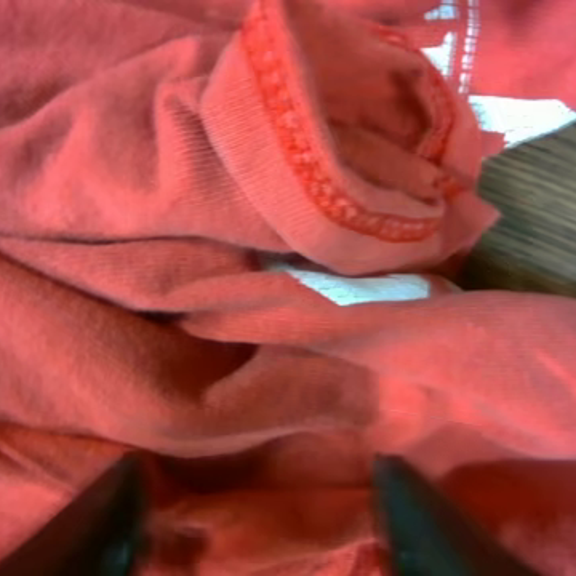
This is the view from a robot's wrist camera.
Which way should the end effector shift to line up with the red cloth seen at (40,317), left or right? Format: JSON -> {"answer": "left"}
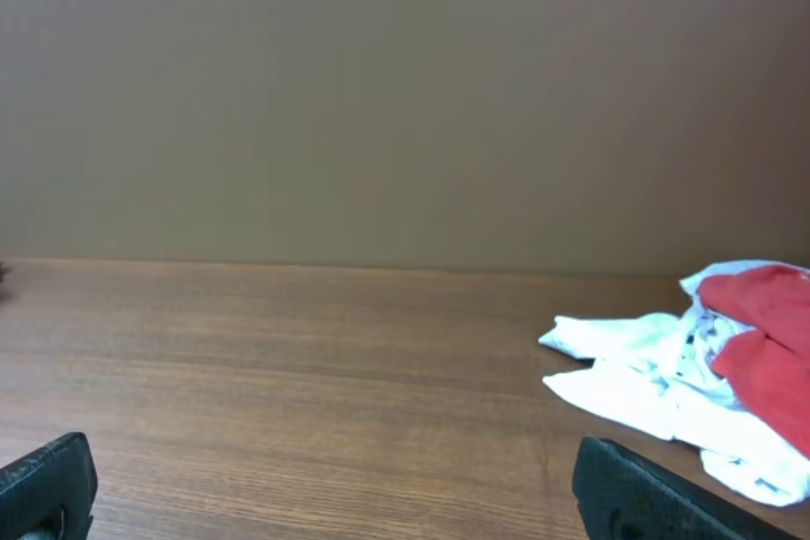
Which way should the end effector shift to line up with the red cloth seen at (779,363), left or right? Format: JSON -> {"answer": "right"}
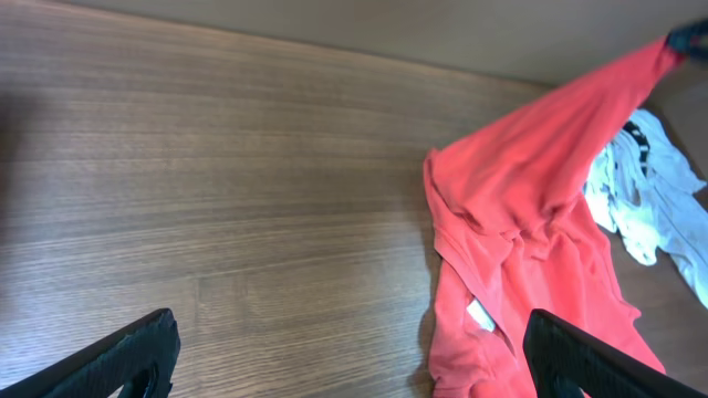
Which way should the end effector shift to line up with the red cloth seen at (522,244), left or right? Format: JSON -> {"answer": "right"}
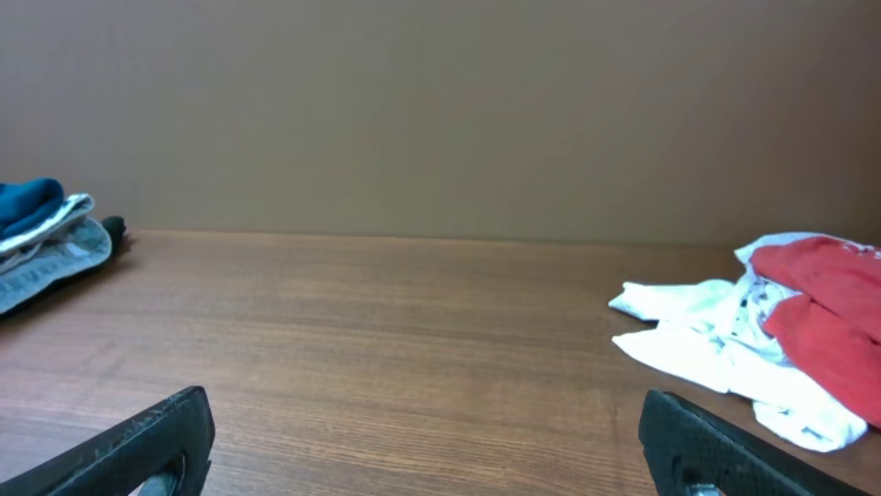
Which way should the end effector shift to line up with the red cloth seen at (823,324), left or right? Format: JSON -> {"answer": "right"}
